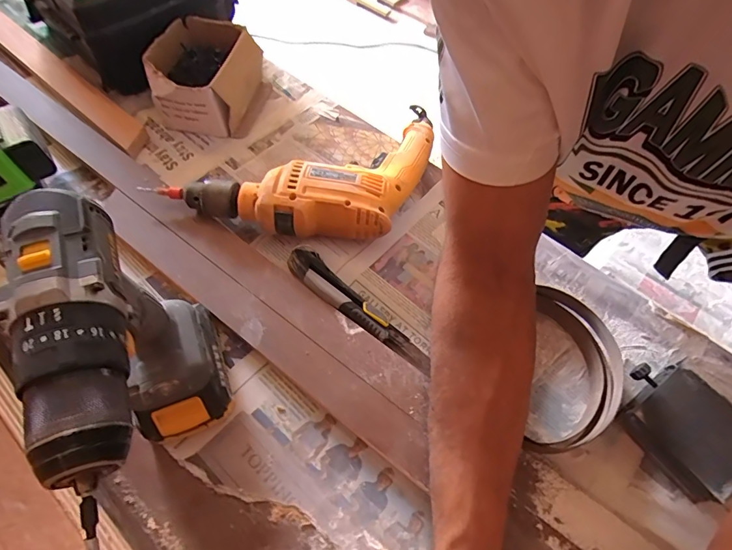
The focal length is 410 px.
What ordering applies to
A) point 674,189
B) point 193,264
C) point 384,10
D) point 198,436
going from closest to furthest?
point 674,189 < point 198,436 < point 193,264 < point 384,10

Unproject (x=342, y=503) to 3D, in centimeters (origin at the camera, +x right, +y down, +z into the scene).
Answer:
(-2.0, 19.5, 35.4)

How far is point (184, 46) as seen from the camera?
0.585 meters

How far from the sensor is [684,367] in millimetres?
391

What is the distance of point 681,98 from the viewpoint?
222mm

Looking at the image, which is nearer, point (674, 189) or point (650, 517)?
point (674, 189)

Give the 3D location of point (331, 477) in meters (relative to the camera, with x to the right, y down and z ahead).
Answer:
(-0.030, 0.177, 0.364)

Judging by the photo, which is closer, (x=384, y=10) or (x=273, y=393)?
(x=273, y=393)

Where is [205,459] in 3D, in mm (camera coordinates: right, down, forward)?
(-142, 163, 366)

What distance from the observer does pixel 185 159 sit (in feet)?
1.762

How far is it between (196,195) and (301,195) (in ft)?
0.379

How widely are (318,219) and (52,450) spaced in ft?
1.008

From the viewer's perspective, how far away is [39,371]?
188 mm

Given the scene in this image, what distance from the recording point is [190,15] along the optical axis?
562 millimetres

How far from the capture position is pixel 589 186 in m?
0.321

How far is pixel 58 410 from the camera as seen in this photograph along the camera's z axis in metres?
0.183

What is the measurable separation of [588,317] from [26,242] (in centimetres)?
44.1

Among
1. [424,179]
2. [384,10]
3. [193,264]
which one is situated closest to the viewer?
[193,264]

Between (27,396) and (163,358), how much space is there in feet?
0.514

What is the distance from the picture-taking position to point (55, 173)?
0.483m

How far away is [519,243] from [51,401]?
10.91 inches

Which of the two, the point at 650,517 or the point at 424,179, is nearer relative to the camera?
the point at 650,517

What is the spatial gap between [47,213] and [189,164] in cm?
33.0
